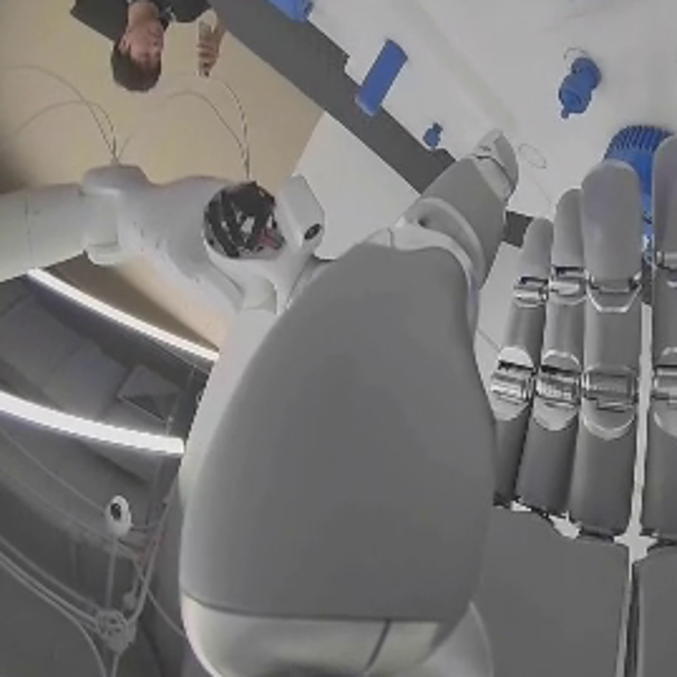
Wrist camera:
Q1. distance camera the blue gear @ (635, 152)
Give it in inches. No need to be exact. Number only.
A1. 4

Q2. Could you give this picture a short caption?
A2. Robot hand above scattered blue parts

Q3. What's the depth to the surface at (612, 106)? Give it in inches. No need to be exact. Number only.
A3. 4

Q4. Please determine how far apart the blue gear @ (635, 152) and the surface at (570, 157) are. Give it in inches. No need to be exact. Number only.
A4. 3

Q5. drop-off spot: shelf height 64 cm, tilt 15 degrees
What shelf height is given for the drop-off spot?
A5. 64 cm

Q6. How much distance lies between the surface at (612, 106) and the surface at (346, 96), point to point? Give it in inches. No need to be exact. Number only.
A6. 16

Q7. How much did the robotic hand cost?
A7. The photo can't show what the hand cost.

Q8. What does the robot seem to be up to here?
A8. Apparently reaching toward parts on a table

